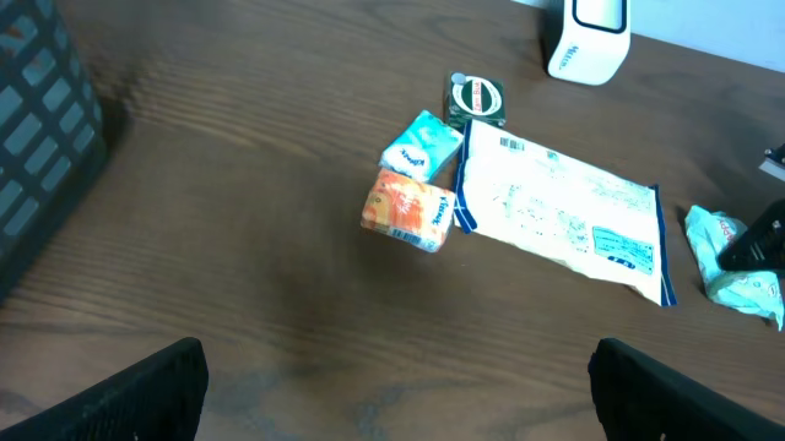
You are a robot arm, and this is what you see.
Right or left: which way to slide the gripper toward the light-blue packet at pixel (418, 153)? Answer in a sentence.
Aligning the TCP with the light-blue packet at pixel (418, 153) requires a shift to the right.
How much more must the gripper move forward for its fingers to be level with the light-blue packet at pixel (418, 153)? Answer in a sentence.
To be level with the light-blue packet at pixel (418, 153), the gripper must still advance 28.9 centimetres.
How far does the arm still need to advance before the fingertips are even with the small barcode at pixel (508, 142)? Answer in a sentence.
Looking down the gripper's axis, the fingertips are behind the small barcode at pixel (508, 142) by 30.7 centimetres.
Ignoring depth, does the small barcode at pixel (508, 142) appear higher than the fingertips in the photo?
Yes.
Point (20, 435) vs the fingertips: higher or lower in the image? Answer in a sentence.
Point (20, 435) is lower in the image.
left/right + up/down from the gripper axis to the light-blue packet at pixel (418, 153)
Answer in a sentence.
It's 2.1 centimetres to the right and 3.5 centimetres down in the gripper's frame.
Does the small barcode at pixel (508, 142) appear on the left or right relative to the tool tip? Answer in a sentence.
Compared with the jaws, the small barcode at pixel (508, 142) is off to the right.
